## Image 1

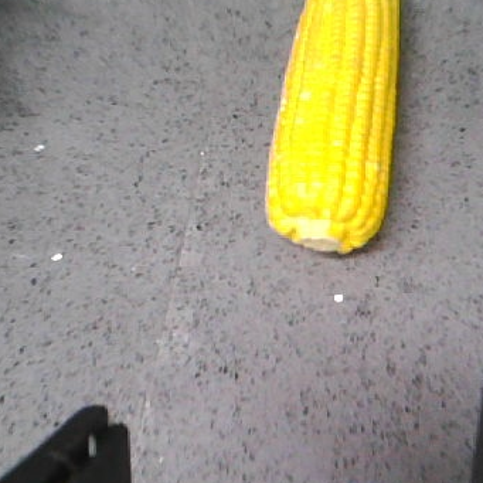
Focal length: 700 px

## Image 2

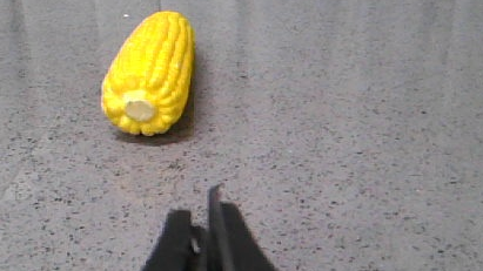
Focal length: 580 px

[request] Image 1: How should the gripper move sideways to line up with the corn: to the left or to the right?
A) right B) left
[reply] A)
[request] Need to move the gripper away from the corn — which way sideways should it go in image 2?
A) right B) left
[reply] A)
